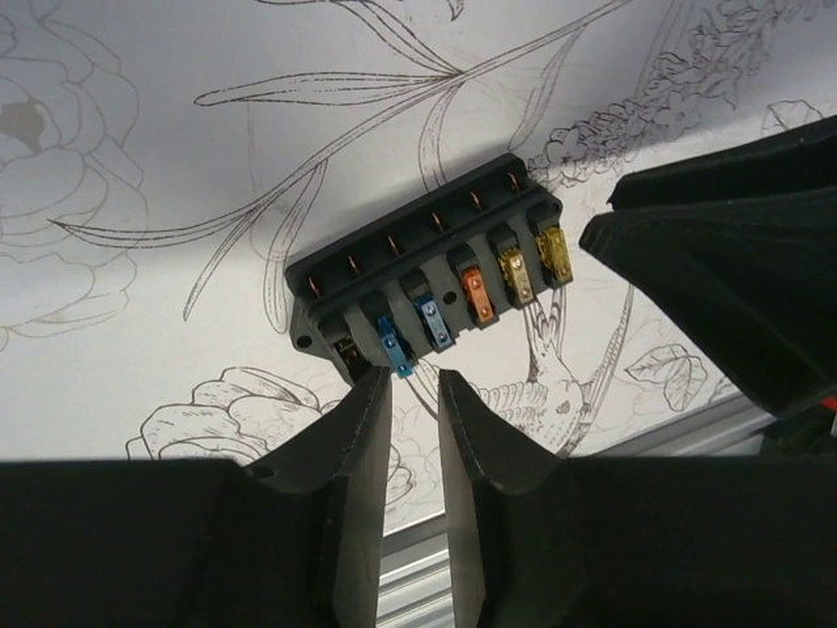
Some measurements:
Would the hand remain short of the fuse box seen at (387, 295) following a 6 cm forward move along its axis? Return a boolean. false
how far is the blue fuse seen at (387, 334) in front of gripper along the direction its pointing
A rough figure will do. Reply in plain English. To be level with the blue fuse seen at (387, 334), the gripper must still advance 2 cm.
